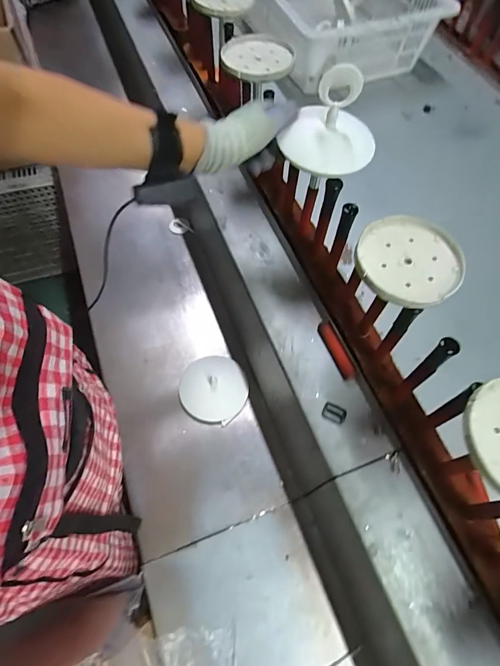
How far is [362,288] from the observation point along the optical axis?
23.78 inches

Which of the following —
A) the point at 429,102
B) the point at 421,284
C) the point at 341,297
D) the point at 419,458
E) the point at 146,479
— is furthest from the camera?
the point at 429,102

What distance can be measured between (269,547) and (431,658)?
0.838 ft

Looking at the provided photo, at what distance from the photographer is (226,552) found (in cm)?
58.7

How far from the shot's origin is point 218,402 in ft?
2.219

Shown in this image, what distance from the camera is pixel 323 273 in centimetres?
59.9

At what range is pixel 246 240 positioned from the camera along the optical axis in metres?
0.654

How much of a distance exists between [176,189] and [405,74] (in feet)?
2.649

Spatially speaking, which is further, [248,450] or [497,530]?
[248,450]

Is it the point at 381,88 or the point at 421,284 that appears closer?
the point at 421,284

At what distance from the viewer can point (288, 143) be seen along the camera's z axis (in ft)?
1.517

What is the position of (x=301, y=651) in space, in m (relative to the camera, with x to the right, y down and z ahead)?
(0.073, 0.447, 0.535)

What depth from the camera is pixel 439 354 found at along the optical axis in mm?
395

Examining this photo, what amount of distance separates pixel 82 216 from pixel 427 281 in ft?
2.691

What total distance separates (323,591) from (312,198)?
590 millimetres

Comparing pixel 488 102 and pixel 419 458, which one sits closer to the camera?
pixel 419 458

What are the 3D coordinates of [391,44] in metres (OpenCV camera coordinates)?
(0.309, -0.633, 0.836)

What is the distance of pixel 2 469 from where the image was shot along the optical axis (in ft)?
0.808

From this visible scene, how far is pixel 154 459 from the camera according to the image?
657 mm

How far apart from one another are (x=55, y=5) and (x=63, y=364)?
1.693 m

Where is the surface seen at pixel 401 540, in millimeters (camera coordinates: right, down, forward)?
(178, 243, 446)

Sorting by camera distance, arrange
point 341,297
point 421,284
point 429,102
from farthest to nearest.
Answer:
point 429,102 → point 341,297 → point 421,284

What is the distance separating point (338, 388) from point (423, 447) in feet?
0.418
